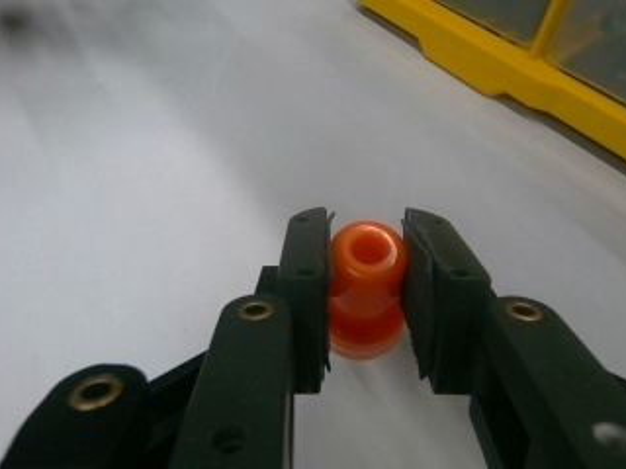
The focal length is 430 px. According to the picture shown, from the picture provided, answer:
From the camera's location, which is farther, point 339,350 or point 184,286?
point 184,286

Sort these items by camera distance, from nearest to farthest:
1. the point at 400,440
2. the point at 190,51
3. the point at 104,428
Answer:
the point at 104,428 < the point at 400,440 < the point at 190,51

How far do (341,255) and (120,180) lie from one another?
133mm

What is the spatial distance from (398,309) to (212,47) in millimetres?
217

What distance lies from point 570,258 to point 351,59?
163 mm

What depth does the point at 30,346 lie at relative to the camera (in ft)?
0.467

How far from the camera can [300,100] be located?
22.5cm

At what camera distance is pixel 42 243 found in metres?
0.168

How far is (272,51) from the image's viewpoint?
9.96 inches

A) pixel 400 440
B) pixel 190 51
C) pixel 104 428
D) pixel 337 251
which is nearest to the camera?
pixel 104 428

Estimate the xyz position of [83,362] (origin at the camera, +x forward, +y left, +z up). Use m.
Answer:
(0.139, 0.074, -0.041)

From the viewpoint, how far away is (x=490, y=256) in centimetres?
16.5

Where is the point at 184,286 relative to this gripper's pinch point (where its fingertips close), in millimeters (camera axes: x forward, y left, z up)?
(45, 60, -12)

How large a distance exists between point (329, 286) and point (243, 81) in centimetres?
17.9

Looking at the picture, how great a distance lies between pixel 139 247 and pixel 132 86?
0.109 metres

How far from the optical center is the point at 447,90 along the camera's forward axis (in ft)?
0.761

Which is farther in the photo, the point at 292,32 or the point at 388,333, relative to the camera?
the point at 292,32

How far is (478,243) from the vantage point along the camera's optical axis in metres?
0.169

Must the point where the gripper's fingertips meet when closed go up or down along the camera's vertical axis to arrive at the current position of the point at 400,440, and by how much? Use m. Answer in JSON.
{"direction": "down", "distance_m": 0.055}

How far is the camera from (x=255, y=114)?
0.713 feet

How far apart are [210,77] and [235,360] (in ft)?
0.688

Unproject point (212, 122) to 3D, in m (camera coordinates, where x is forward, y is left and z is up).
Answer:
(0.213, 0.050, 0.056)

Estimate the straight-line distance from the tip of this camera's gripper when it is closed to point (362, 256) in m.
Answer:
0.017

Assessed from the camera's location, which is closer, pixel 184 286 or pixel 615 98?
pixel 184 286

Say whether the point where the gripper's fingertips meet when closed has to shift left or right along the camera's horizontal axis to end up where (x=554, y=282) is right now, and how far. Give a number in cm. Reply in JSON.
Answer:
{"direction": "right", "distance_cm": 7.8}

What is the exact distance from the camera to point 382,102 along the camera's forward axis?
0.225 m

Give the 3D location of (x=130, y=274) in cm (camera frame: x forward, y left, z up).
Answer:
(15.9, 6.7, -1.5)
